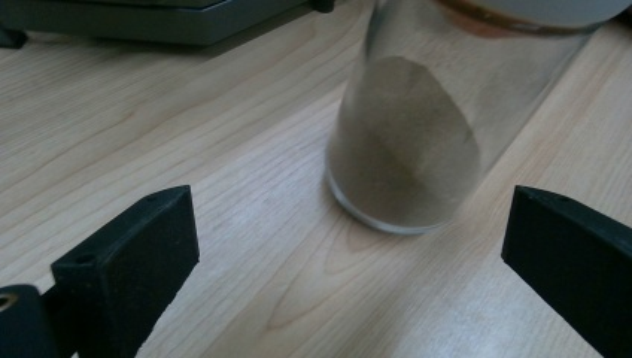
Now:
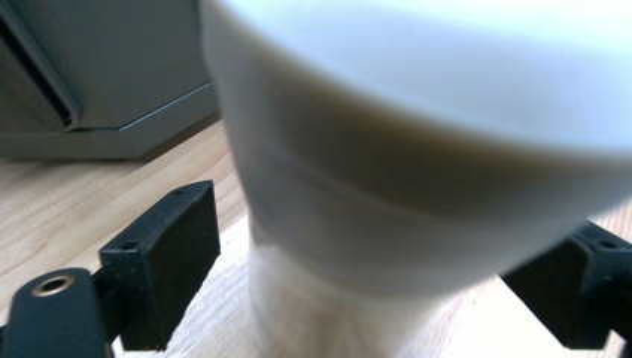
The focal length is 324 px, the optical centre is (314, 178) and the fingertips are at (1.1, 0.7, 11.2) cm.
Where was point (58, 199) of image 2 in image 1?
[138, 79]
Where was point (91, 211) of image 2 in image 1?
[168, 90]
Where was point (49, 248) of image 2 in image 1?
[136, 116]
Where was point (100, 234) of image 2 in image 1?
[179, 109]
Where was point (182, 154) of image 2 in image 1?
[247, 52]
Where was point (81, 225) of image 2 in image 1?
[161, 101]
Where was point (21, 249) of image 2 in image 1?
[112, 115]
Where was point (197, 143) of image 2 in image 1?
[264, 43]
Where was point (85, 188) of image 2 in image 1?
[161, 72]
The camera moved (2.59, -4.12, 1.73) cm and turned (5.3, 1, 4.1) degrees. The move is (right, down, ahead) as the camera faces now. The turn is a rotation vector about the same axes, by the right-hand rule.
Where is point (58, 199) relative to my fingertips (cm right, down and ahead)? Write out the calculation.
In image 1: (138, 79)
Lens distortion: small
With the camera's turn undone = (138, 79) rotated by (-5.3, -1, -4.1) degrees = (129, 123)
Disparity in y = 123 - 199 = -76 px
Pixels from centre = 123 - 178 = -55 px
Depth = (focal length * move down - pixels from centre * move ahead) / disparity = (324 * (-4.12) - (-55) * 1.73) / (-76) = (-1334.88 - (-95.15)) / (-76) = -1239.73 / (-76) = 16.3 cm
Right of the camera = (x - centre x) * depth / focal length = (58 - 314) * 16.3 / 324 = -12.9 cm
Down from the camera = (y - centre y) * depth / focal length = (199 - 178) * 16.3 / 324 = 1.1 cm
Offset = (right, down, depth) - fingertips = (-12.9, 1.1, 16.3) - (1.1, 0.7, 11.2) = (-14.0, 0.4, 5.1) cm
Between the fingers? no
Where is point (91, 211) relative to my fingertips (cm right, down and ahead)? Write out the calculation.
In image 1: (168, 90)
Lens distortion: small
With the camera's turn undone = (168, 90) rotated by (-5.3, -1, -4.1) degrees = (159, 132)
Disparity in y = 132 - 211 = -79 px
Pixels from centre = 132 - 178 = -46 px
Depth = (focal length * move down - pixels from centre * move ahead) / disparity = (324 * (-4.12) - (-46) * 1.73) / (-79) = (-1334.88 - (-79.58)) / (-79) = -1255.3 / (-79) = 15.9 cm
Right of the camera = (x - centre x) * depth / focal length = (91 - 314) * 15.9 / 324 = -10.9 cm
Down from the camera = (y - centre y) * depth / focal length = (211 - 178) * 15.9 / 324 = 1.6 cm
Offset = (right, down, depth) - fingertips = (-10.9, 1.6, 15.9) - (1.1, 0.7, 11.2) = (-12.0, 0.9, 4.7) cm
Between the fingers? no
